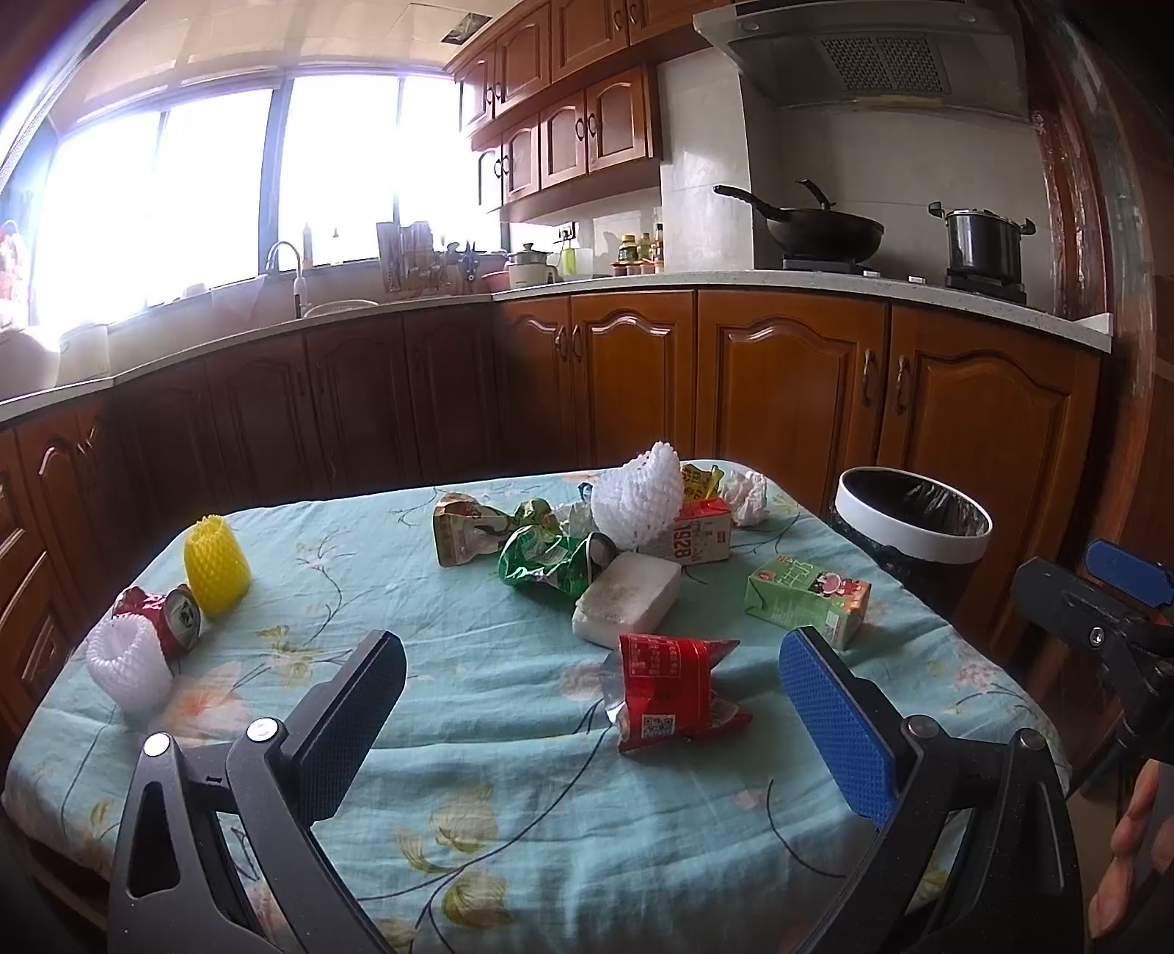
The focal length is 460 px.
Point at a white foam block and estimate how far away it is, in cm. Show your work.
Location: (628, 599)
Opposite edges: (599, 575), (657, 625)
Size in pixels = √((657 - 599)² + (625 - 575)²) = 77 px
Actual size ≈ 6.3 cm
Distance from the camera = focal length · actual size / size in pixels = 460 · 6.3 / 77 = 37.6 cm
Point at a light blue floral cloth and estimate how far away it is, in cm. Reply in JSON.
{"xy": [470, 742], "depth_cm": 23.8}
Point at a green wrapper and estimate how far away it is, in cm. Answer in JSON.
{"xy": [547, 558], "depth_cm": 40.4}
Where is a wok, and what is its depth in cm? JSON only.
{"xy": [822, 228], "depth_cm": 84.4}
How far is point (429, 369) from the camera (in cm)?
150.3
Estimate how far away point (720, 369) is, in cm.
102.2
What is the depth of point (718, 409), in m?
1.064
